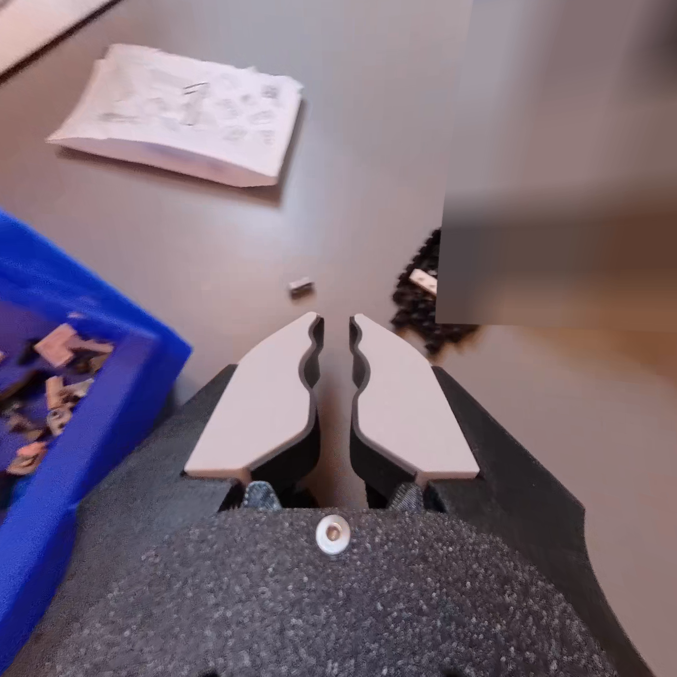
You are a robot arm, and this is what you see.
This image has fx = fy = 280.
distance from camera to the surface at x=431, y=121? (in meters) About 0.219 meters.
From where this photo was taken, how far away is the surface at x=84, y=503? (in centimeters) Roughly 9.2 centimeters.
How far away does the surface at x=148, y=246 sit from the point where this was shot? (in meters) Its depth is about 0.168 meters.
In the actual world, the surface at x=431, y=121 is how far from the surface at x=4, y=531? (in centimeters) Roughly 31.4 centimeters in a straight line.
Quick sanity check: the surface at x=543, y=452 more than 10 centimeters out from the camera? yes
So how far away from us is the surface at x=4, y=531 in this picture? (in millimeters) 85 millimeters.
